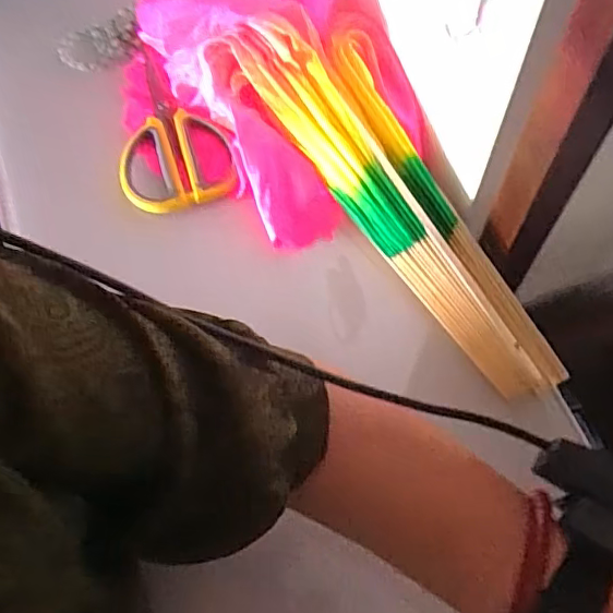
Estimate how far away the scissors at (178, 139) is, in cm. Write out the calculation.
Edge pixels: (142, 44), (143, 211)
True size parallel to the image plane ≈ 14.2 cm
Apparent size = √((143 - 142)² + (211 - 44)²) = 167 px
Focal length ≈ 620 px
Distance = focal length × true size / apparent size = 620 × 14.2 / 167 = 52.7 cm
